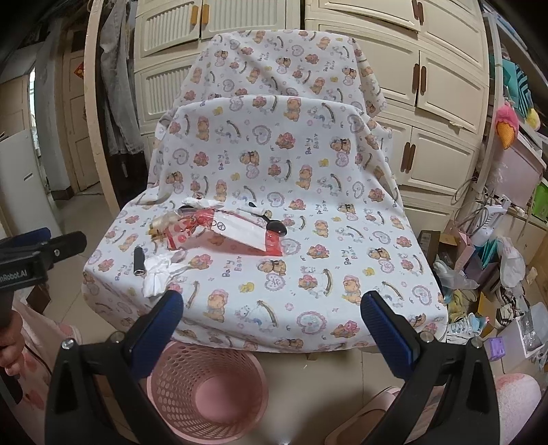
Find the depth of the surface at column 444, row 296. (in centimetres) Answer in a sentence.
The z-distance from the camera to the surface at column 444, row 296 is 53.0 centimetres.
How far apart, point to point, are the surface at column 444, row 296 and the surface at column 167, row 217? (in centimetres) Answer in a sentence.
The distance of the surface at column 444, row 296 from the surface at column 167, row 217 is about 85.6 centimetres.
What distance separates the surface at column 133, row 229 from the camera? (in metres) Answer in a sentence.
Measured from the camera, the surface at column 133, row 229 is 0.330 metres away.
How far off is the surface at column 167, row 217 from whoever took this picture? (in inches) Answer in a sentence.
Relative to the camera, the surface at column 167, row 217 sits at a depth of 12.8 inches.
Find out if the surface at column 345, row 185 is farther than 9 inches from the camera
yes
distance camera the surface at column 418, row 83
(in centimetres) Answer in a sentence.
The estimated depth of the surface at column 418, row 83 from the camera is 42.4 centimetres.
